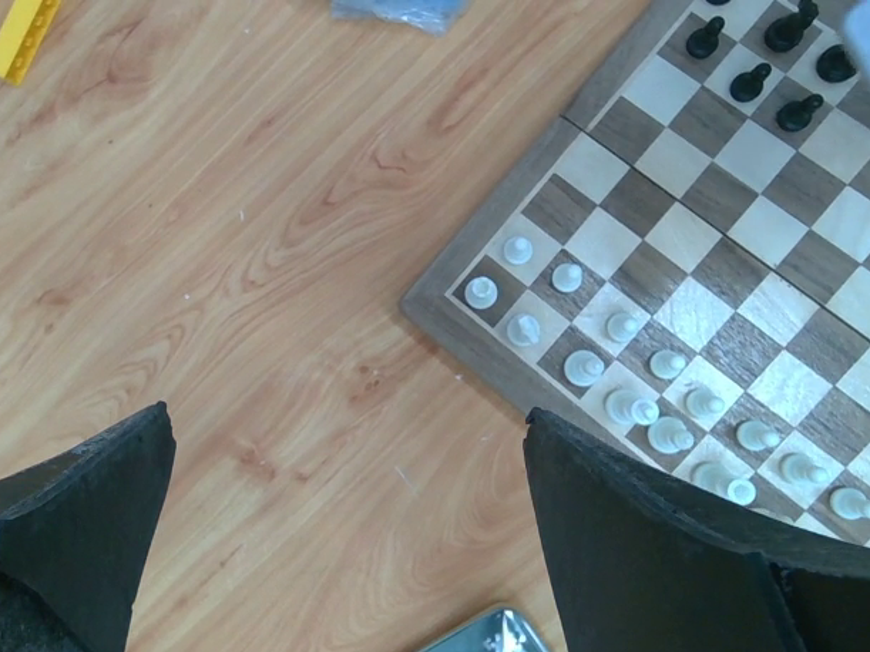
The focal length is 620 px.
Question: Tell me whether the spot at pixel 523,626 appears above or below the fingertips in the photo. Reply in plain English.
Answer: In the photo, the spot at pixel 523,626 is below the fingertips.

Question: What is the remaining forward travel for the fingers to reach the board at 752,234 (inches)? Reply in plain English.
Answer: Along the tool axis, the board at 752,234 sits beyond the tool tip by 6.9 in.

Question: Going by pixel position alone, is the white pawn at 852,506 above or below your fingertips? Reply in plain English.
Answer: The white pawn at 852,506 appears below the fingertips in the image.

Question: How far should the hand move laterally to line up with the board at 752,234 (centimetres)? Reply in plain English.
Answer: The sideways correction needed to align the end effector with the board at 752,234 is 21.5 cm to the right.

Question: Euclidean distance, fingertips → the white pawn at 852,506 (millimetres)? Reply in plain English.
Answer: The distance separating the white pawn at 852,506 from the fingertips is 308 mm.

